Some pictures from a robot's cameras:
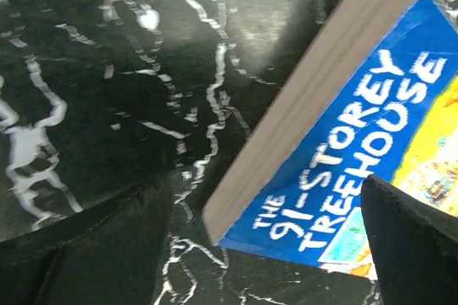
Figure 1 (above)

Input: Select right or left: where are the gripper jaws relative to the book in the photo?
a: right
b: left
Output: b
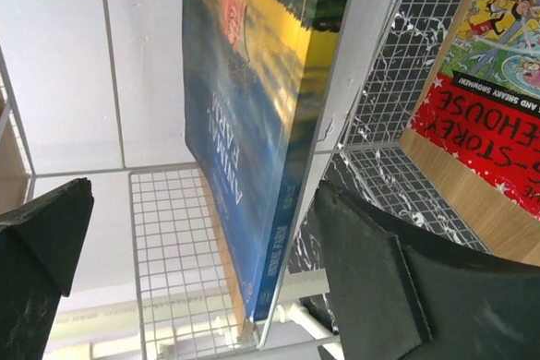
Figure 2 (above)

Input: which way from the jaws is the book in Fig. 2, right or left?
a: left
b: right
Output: b
